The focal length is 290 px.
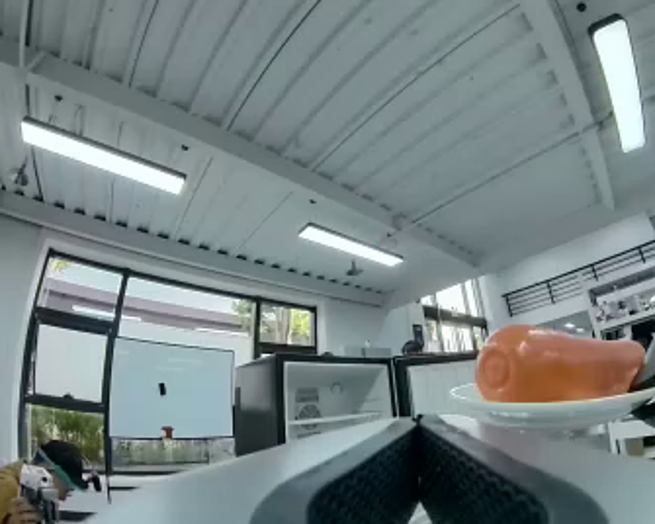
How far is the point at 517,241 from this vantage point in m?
3.400

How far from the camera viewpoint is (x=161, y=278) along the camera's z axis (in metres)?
3.689

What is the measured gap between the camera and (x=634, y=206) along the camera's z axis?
2184 mm

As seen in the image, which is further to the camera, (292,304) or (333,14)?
(292,304)

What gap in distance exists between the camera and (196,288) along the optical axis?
3.905 metres

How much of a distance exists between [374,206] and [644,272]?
280.9 centimetres

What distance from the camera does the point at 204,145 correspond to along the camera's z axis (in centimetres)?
198.0

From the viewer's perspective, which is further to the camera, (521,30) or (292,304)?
(292,304)

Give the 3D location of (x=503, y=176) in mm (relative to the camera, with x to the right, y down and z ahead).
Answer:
(1601, -833, 2374)

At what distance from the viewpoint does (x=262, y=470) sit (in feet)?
0.244

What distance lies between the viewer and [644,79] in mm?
1173

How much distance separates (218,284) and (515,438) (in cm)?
411.7

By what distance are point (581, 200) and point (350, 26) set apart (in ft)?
10.011

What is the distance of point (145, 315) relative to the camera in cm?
342.9

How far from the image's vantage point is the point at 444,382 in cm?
91.1

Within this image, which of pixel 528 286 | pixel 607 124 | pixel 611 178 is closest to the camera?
pixel 607 124

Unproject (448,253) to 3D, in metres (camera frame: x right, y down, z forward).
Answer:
(1.492, -0.121, 3.451)

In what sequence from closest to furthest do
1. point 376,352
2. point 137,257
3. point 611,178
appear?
point 611,178 → point 137,257 → point 376,352

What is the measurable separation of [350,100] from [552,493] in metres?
2.144

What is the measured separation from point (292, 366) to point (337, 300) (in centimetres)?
391.1

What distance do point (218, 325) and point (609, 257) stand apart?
331.10 inches

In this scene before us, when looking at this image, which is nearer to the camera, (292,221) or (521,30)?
(521,30)

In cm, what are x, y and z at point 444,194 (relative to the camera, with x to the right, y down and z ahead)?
(111.8, -67.9, 268.7)
